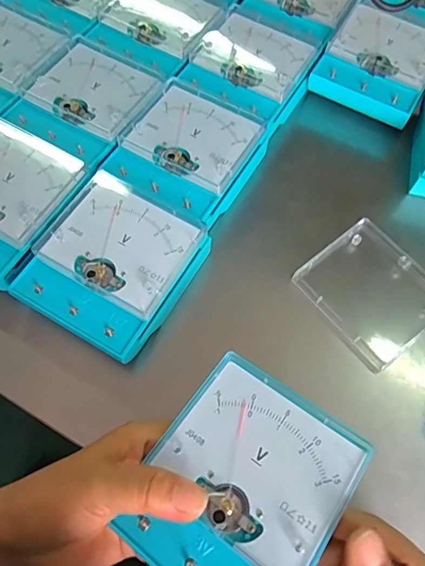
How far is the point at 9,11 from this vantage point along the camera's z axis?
1.361 ft

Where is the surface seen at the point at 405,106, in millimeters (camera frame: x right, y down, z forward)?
(172, -158, 386)

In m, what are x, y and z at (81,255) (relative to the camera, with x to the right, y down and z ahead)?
(-0.095, -0.020, 0.312)

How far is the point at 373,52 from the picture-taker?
407 mm

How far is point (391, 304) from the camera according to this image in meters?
0.34

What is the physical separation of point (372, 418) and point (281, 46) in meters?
0.34

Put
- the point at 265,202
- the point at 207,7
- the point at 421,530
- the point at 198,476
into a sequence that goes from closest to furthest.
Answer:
the point at 198,476, the point at 421,530, the point at 265,202, the point at 207,7

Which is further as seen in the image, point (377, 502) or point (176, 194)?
point (176, 194)

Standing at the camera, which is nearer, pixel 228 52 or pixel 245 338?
pixel 245 338

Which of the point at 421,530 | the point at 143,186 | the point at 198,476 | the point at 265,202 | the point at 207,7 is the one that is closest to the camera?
the point at 198,476

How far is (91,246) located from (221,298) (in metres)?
0.11

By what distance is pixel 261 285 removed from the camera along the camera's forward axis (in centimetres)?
34.2

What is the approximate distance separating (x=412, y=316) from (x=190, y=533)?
0.23 m

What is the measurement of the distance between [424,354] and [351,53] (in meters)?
0.28

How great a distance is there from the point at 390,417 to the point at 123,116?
31.3cm

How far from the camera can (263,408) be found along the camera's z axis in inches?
9.91

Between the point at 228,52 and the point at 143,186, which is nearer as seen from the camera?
the point at 143,186

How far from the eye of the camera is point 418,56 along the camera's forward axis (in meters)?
0.40

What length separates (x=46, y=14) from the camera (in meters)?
0.42

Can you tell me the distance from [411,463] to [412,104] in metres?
0.30

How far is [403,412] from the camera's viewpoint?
12.11 inches

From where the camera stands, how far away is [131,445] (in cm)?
24.5

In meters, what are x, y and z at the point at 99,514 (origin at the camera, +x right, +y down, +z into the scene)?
(-0.056, 0.114, 0.213)
